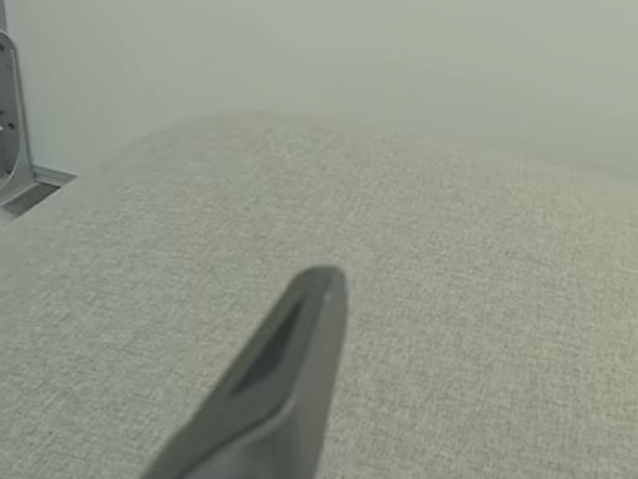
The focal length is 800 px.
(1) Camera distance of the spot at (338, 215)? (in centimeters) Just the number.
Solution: 42
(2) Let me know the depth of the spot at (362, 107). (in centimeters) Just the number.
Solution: 84
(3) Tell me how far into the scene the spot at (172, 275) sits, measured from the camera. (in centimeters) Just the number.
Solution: 37
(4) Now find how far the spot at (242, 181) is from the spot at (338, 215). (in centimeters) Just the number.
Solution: 7
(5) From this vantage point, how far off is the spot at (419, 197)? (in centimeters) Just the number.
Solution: 44
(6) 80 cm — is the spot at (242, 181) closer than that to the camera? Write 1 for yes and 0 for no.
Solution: 1
